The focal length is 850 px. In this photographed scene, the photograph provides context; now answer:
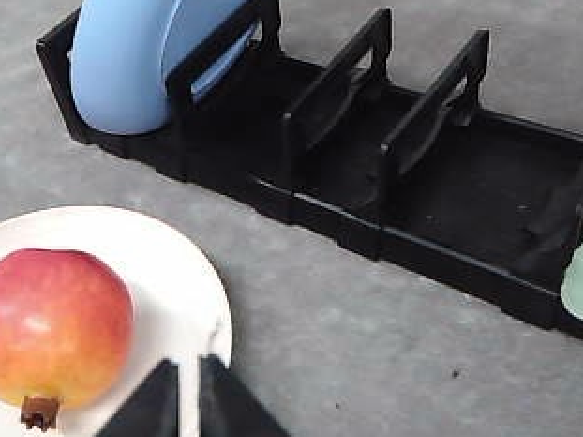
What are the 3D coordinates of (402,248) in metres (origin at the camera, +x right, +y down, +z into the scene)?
(0.056, 0.015, 0.444)

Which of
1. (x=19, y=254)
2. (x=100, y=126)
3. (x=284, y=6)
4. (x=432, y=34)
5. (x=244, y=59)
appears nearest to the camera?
(x=19, y=254)

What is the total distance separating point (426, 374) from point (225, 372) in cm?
30.3

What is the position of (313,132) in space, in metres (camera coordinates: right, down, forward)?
(0.013, -0.049, 0.486)

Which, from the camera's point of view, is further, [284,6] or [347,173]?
[284,6]

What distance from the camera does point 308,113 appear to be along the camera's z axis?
47.7 centimetres

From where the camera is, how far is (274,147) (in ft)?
1.675

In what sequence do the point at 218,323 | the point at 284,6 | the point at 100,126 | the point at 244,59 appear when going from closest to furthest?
the point at 218,323
the point at 100,126
the point at 244,59
the point at 284,6

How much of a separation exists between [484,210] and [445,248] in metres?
0.047

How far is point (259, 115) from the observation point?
0.533 meters

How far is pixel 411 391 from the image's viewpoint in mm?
403

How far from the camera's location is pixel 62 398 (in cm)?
38.1

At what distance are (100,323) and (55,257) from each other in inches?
1.52

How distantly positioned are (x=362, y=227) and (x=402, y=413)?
0.099 m

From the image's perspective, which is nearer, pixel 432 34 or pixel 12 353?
pixel 12 353

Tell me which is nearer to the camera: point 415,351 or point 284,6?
point 415,351

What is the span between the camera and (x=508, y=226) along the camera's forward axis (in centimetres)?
45.7

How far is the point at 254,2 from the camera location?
0.512 metres

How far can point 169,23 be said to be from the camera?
0.433 metres

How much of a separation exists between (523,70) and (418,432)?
262 millimetres

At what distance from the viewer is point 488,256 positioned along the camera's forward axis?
17.48 inches

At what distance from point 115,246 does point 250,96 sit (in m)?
0.143

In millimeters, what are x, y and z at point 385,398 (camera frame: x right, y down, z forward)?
(42, 82, 402)
